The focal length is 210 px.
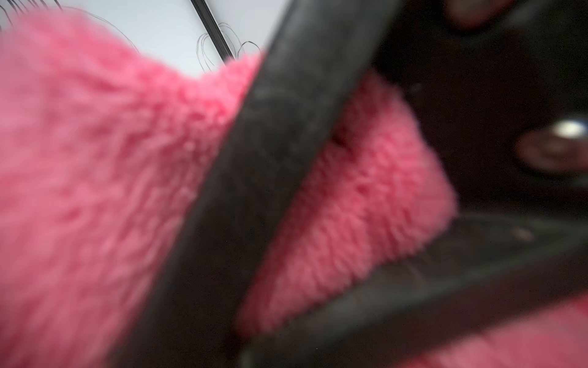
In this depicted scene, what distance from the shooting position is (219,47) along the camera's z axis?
0.732 metres

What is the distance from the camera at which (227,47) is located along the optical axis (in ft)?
2.407

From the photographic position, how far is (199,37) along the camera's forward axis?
27.36 inches

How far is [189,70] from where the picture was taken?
2.136 feet

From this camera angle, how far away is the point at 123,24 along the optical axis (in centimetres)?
54.1

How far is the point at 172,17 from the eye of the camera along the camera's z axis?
637 millimetres

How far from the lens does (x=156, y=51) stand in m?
0.586

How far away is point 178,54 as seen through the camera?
63.2cm

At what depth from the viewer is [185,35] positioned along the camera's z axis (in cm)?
65.7
